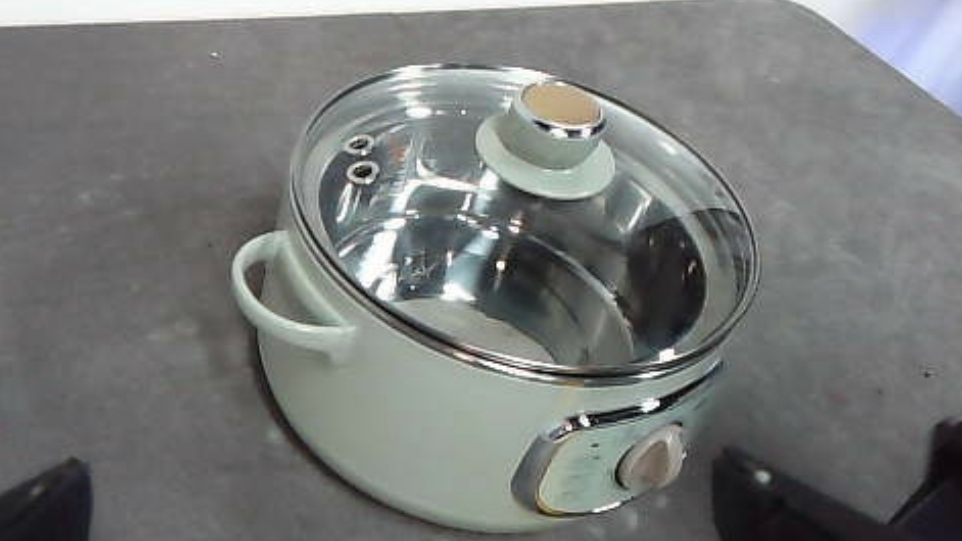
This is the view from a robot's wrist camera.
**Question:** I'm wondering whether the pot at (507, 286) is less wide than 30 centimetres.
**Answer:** yes

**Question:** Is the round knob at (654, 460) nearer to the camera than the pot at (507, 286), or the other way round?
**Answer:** the round knob

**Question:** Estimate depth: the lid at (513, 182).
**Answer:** 43.0 centimetres

